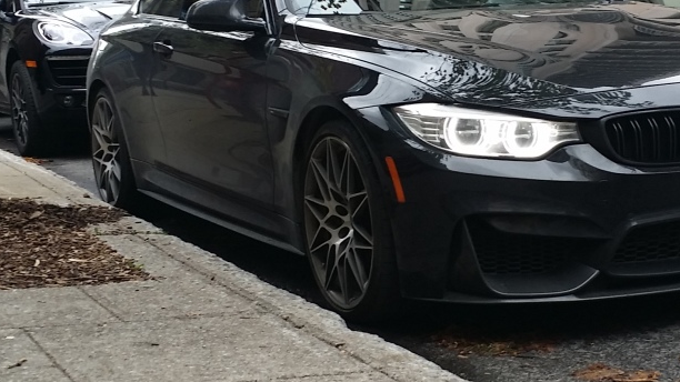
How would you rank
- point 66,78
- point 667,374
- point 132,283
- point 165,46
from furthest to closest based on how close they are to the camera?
point 66,78 > point 165,46 > point 132,283 > point 667,374

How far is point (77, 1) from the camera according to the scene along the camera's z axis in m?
11.7

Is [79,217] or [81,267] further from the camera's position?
[79,217]

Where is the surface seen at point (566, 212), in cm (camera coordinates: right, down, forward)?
(73, 7, 438)

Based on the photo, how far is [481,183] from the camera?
4.41m

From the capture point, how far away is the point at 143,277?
18.0 feet

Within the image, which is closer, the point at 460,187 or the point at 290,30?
the point at 460,187

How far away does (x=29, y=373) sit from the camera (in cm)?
408

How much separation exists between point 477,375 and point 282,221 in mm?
1378

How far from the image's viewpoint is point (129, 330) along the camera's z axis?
15.1ft

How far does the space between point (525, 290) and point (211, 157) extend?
6.84 ft

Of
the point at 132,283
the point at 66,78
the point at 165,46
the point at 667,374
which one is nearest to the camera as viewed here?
the point at 667,374

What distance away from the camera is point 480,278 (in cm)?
451

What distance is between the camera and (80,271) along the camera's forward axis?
18.3 feet

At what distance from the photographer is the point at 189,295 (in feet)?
16.7

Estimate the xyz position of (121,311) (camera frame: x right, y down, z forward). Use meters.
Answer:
(-0.75, 0.42, 4.88)

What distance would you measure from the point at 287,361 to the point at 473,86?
114cm

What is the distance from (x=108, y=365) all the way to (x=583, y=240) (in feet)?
5.07

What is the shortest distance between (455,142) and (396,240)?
0.40m

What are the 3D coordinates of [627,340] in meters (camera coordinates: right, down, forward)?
(0.99, 0.52, 4.70)

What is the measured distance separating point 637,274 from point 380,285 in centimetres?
88

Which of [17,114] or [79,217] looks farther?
[17,114]

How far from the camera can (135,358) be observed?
13.9ft
